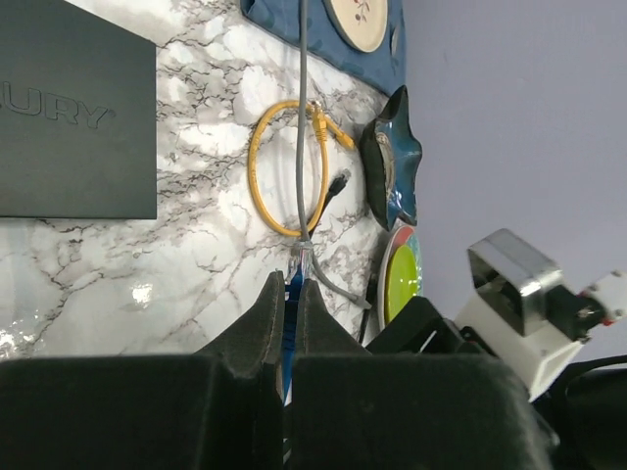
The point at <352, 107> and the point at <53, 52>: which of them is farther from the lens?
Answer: point at <352, 107>
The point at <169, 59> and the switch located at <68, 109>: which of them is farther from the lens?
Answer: point at <169, 59>
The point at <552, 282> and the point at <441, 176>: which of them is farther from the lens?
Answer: point at <441, 176>
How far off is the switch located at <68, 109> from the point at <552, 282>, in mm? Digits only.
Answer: 234
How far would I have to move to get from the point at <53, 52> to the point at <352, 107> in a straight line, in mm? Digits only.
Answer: 380
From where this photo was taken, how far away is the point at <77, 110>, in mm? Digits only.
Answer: 178
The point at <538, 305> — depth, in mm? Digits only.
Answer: 176
